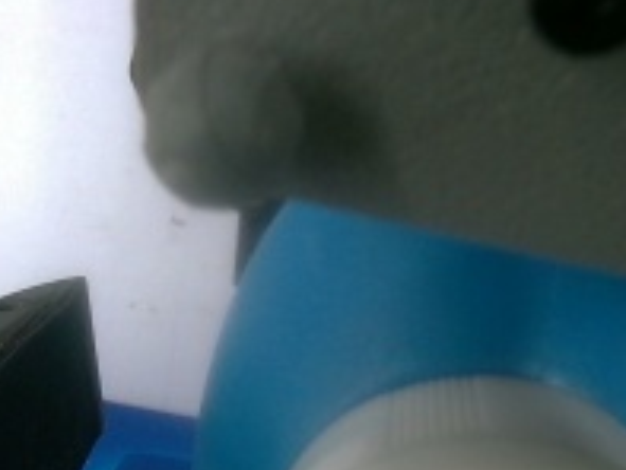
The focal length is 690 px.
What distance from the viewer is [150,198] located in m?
0.338

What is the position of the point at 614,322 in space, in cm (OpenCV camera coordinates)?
(3.1, 0.9, 6.8)

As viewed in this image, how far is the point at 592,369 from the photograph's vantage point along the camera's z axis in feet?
0.222

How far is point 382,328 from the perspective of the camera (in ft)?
0.224

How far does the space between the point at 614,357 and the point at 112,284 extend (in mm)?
308

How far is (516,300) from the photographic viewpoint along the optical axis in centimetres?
6.7

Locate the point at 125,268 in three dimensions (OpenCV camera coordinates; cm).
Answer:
(-9.2, 1.7, 34.5)

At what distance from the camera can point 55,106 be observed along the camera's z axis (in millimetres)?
335

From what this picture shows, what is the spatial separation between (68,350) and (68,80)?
0.894 feet

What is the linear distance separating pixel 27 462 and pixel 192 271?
0.867 ft

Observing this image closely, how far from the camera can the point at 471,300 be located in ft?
0.219

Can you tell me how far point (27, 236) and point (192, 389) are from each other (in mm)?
112

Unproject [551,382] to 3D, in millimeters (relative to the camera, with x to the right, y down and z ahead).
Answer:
(24, 15, 67)

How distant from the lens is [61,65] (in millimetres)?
332

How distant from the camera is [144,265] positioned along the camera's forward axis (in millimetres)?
344

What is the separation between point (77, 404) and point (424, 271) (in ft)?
0.169

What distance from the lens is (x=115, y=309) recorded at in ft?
1.145
